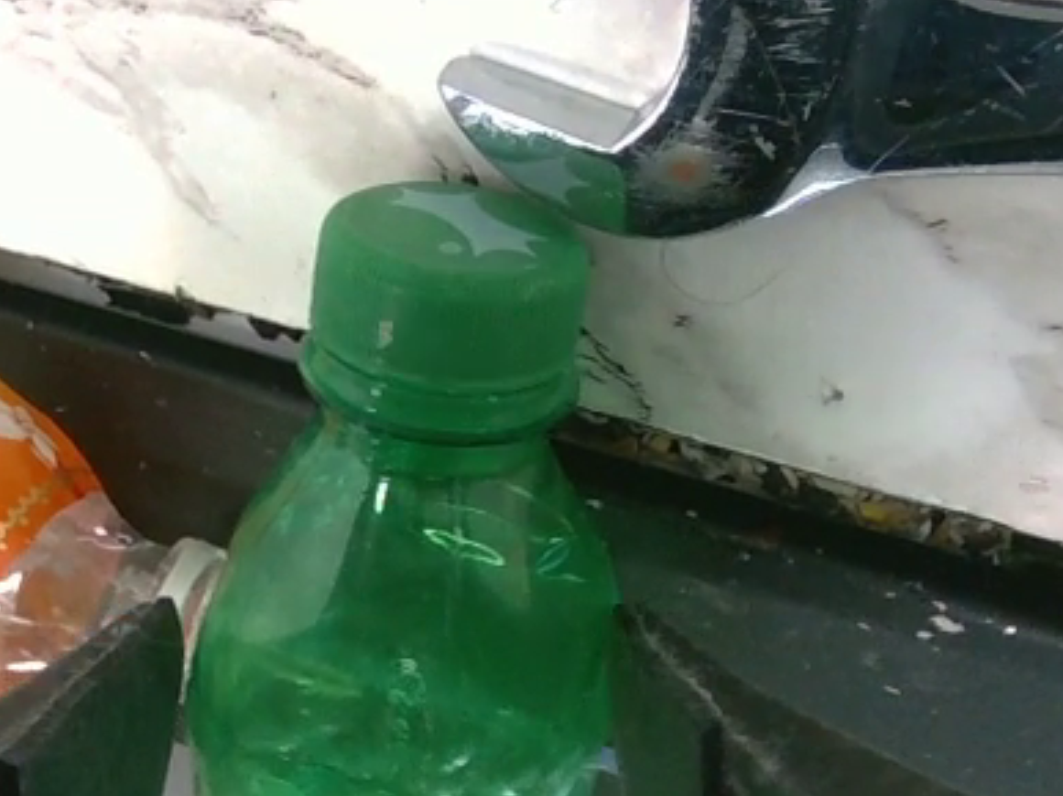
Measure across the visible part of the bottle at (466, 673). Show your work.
Real size ≈ 5.4 cm
Edge pixels: (213, 605), (608, 711)
Apparent size = √((608 − 213)² + (711 − 605)²) = 409 px
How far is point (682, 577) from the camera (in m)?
0.156
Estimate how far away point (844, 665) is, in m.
0.154
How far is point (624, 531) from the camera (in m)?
0.155
